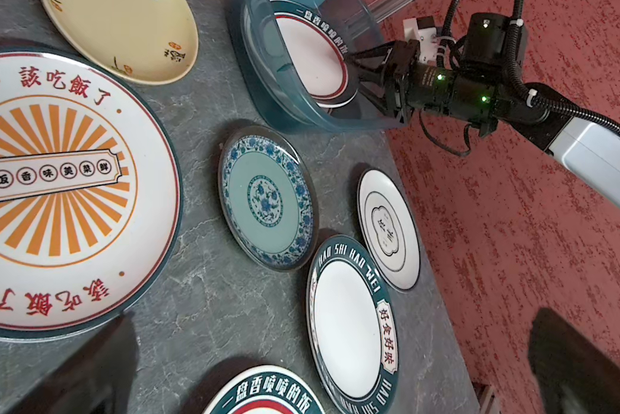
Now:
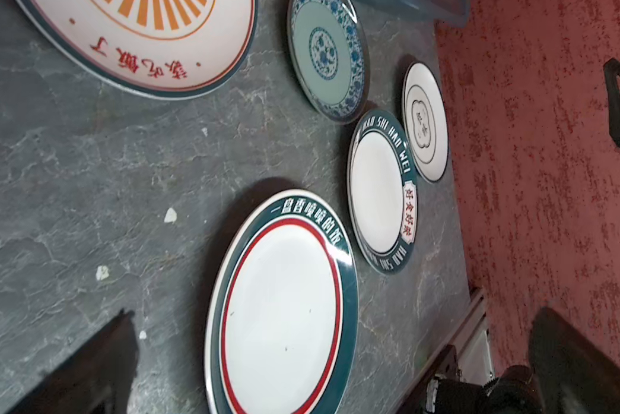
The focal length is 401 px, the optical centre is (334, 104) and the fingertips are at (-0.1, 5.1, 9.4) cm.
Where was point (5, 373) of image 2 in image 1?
out of view
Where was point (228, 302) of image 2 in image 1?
out of view
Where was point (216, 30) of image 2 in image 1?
[140, 227]
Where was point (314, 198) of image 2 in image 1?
[271, 370]
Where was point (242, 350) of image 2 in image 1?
out of view
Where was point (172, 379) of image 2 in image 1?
out of view
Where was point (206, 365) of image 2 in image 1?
out of view
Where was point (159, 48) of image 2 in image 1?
[76, 273]
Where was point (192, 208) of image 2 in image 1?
out of view
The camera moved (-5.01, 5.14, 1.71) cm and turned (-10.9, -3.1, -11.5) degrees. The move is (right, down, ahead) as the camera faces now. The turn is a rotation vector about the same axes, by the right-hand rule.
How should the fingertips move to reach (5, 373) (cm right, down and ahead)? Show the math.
Match in image 1: out of view, so can't triangulate
Depth: about 17.9 cm
Right of the camera: about -14.7 cm
Down from the camera: about 11.3 cm
Offset = (right, down, depth) - fingertips = (-14.7, 11.3, 17.9) - (-0.1, 5.1, 9.4) = (-14.6, 6.2, 8.5) cm
Between the fingers? no
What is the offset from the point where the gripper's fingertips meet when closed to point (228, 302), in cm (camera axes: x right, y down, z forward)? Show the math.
Match in image 1: out of view, so can't triangulate
Depth: about 27.6 cm
Right of the camera: about -7.3 cm
Down from the camera: about 12.7 cm
Offset = (right, down, depth) - fingertips = (-7.3, 12.7, 27.6) - (-0.1, 5.1, 9.4) = (-7.2, 7.6, 18.2) cm
Between the fingers? no
